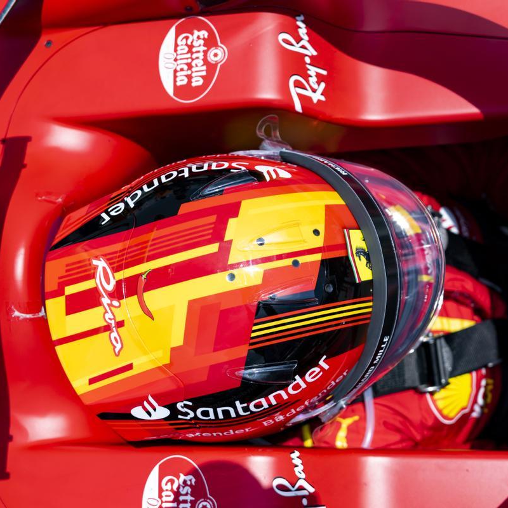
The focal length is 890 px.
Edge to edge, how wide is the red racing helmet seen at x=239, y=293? Approximately 0.225 m.
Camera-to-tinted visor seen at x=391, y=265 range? 0.722 m or so.
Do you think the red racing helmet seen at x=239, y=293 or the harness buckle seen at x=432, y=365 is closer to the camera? That would be the red racing helmet.
